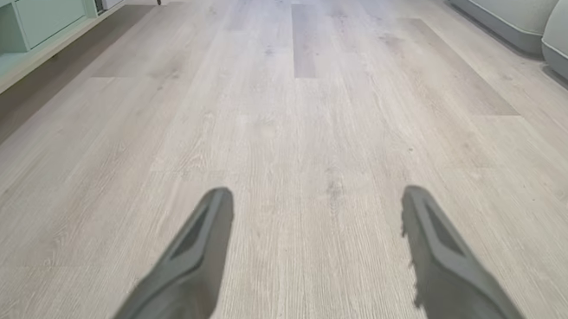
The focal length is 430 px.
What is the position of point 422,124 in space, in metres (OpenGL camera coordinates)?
(0.429, 0.108, -1.283)

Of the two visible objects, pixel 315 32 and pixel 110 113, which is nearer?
pixel 110 113

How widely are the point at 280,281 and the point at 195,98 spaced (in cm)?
85.2

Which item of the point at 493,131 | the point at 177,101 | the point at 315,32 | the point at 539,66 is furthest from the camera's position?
the point at 315,32

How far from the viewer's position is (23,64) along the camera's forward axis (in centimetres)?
120.7

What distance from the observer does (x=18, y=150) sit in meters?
1.191

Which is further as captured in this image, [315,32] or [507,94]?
[315,32]

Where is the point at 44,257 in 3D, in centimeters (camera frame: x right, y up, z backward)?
(-45.9, -18.8, -85.8)

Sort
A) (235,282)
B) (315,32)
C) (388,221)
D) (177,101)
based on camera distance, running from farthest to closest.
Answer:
(315,32)
(177,101)
(388,221)
(235,282)

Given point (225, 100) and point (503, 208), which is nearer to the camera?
point (503, 208)

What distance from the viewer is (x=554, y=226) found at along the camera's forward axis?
87.4cm

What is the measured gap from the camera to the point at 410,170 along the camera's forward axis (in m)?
1.076

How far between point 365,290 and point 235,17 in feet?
6.355

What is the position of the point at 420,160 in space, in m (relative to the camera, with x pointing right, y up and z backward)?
(0.366, -0.003, -1.111)

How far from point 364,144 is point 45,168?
0.829 metres

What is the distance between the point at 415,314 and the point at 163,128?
34.93 inches

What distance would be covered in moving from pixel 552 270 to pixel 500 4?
1608 mm

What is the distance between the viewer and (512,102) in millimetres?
1415

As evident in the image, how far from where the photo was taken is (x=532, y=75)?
5.315 feet

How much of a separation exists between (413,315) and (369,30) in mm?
1762

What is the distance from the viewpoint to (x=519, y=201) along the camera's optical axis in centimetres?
95.1

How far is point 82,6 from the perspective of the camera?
1561 mm

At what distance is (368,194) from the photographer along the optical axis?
99.1 centimetres
